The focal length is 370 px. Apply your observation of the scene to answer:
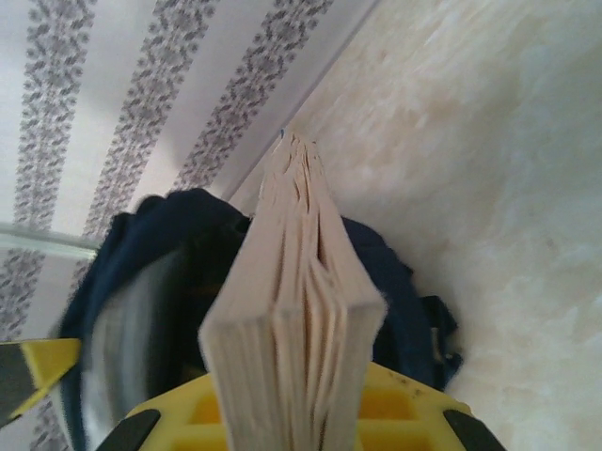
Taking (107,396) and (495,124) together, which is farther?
(495,124)

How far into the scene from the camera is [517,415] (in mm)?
234

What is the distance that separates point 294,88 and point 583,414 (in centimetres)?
55.3

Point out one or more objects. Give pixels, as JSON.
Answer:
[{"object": "thick blue paperback book", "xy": [292, 282]}]

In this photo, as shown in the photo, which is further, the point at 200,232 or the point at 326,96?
the point at 326,96

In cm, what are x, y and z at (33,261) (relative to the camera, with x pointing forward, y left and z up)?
(83.8, 61.3, -7.4)

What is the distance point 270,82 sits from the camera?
598 mm

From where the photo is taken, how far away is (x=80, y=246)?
89.4 cm

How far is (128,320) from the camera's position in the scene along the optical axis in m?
0.246

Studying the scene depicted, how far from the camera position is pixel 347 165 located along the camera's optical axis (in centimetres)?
45.1

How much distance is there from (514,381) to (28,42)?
27.06 inches

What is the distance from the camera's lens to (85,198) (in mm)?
782

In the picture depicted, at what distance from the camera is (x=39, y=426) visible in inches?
27.53

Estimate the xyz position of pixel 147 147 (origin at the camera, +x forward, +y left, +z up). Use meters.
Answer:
(0.684, 0.286, 0.153)

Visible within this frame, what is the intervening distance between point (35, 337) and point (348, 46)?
829 millimetres

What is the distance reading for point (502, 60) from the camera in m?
0.302

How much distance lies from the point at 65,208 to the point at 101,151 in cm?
21.0

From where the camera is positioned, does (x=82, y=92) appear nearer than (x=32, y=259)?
Yes
